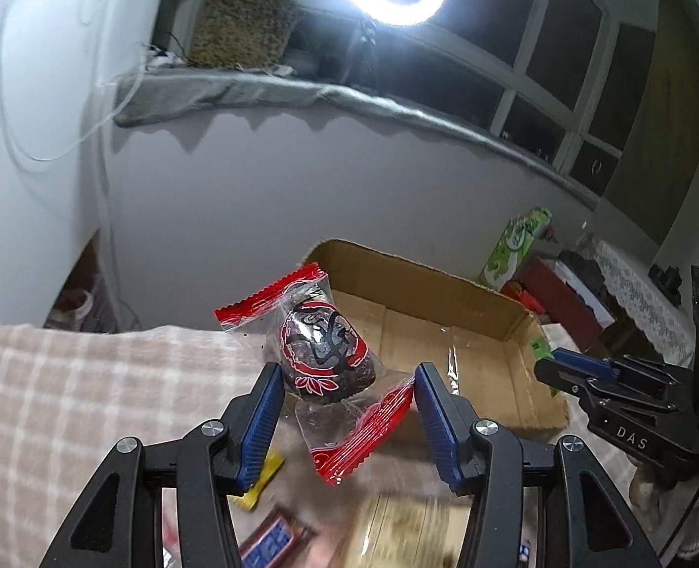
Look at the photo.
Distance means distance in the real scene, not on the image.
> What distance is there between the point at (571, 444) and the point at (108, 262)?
82.7 centimetres
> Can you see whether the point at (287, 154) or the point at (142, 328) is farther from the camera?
the point at (142, 328)
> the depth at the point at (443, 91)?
122.5 centimetres
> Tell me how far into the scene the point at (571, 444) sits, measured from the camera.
6.0 centimetres
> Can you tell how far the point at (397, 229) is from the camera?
74.6 centimetres
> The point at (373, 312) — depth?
32.6 centimetres
